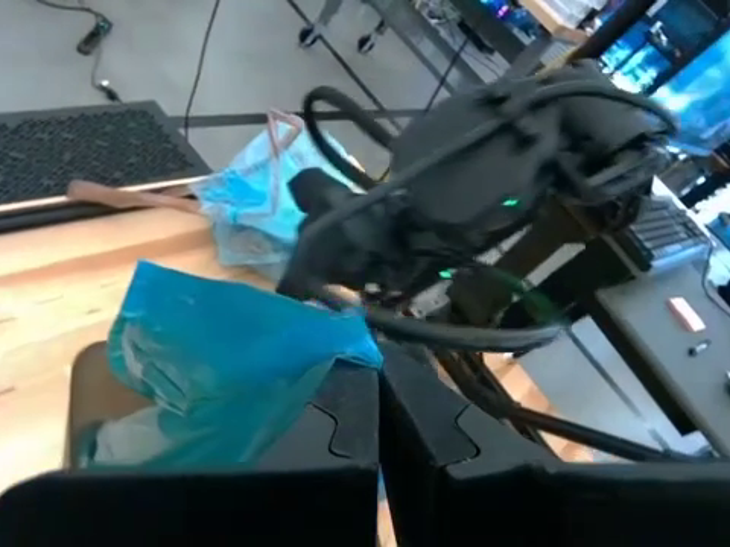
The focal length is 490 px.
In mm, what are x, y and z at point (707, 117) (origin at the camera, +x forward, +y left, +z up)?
(1083, -721, 329)

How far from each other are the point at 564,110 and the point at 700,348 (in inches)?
39.65

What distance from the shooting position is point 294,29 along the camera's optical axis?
3.138 m

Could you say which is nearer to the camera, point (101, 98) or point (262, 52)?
point (101, 98)

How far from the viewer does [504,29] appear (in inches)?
108.55

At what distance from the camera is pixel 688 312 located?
1134 mm

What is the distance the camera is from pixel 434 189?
0.251m

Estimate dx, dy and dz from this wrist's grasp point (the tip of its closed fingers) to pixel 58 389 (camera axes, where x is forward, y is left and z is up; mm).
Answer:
(373, 318, -100)

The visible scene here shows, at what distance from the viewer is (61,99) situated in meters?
1.753

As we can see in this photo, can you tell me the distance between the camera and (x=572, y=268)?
3.352ft

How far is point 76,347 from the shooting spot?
0.517 meters

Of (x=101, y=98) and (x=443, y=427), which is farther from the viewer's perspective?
(x=101, y=98)

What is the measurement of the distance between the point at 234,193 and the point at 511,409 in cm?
52.3

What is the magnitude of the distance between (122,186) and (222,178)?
40.1 centimetres

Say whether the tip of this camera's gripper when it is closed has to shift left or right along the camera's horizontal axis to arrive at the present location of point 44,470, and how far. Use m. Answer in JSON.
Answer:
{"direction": "left", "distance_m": 0.302}

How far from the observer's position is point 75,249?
582 mm

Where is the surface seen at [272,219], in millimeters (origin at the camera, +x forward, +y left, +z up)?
(627, 119, 69)

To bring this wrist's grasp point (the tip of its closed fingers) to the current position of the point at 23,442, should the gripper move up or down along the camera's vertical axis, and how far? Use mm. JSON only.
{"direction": "down", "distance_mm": 140}

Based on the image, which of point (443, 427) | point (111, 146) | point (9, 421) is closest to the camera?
point (443, 427)

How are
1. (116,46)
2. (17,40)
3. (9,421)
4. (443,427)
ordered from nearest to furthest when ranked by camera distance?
(443,427)
(9,421)
(17,40)
(116,46)

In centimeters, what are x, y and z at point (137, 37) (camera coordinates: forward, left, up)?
(222.2, 106.1, 110.2)

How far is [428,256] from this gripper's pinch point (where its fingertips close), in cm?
18.3

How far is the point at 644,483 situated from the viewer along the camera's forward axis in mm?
37

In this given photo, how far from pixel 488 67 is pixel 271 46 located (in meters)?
1.355

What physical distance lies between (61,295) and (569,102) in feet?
1.780

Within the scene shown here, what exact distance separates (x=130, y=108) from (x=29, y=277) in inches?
26.28

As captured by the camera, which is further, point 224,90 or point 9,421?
point 224,90
